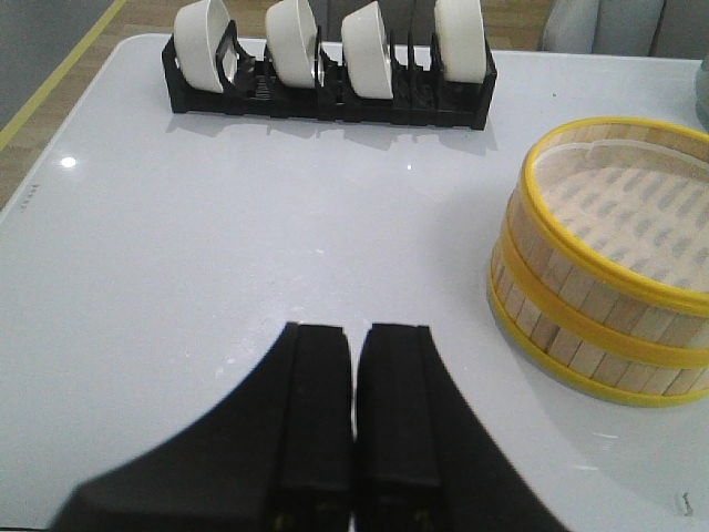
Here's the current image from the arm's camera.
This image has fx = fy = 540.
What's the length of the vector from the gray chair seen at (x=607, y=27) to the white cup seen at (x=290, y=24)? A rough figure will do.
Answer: 619 mm
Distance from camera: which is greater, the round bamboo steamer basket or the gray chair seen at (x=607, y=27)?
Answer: The gray chair
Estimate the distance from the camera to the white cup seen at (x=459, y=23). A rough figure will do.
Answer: 626 mm
